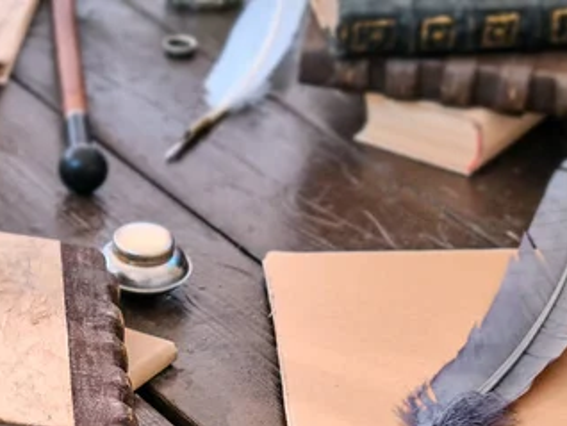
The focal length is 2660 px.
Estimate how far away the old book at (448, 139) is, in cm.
182.6
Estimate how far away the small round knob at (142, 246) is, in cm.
165.7
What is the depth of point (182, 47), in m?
1.94
